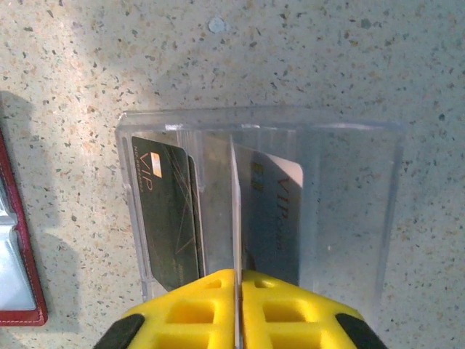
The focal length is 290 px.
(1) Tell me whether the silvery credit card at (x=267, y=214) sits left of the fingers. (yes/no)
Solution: No.
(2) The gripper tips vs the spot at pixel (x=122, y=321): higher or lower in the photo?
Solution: Higher.
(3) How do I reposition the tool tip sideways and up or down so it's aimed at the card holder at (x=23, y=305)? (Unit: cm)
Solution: Left by 13.9 cm; down by 8.4 cm.
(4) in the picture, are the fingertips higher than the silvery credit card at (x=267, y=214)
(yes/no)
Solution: No.
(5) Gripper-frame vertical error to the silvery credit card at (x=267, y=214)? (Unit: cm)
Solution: Up by 1.6 cm.
